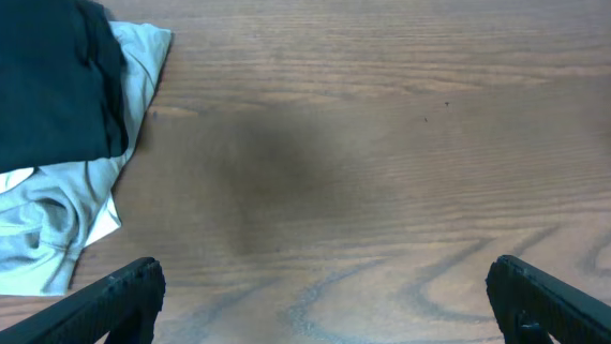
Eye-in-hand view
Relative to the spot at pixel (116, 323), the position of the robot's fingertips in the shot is higher.
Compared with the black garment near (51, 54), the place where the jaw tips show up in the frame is lower.
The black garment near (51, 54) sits 31.0 centimetres from the gripper's fingertips.
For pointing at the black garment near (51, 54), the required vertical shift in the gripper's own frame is up.
